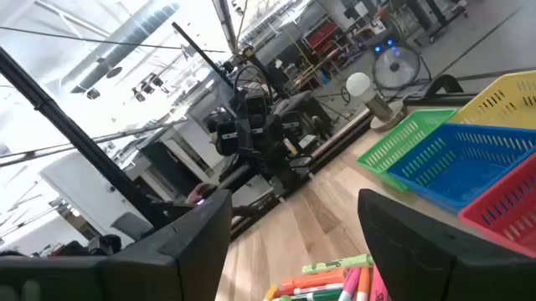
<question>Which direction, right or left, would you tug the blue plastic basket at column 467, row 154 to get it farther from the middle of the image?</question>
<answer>right</answer>
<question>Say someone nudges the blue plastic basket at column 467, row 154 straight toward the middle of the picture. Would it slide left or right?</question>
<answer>left</answer>
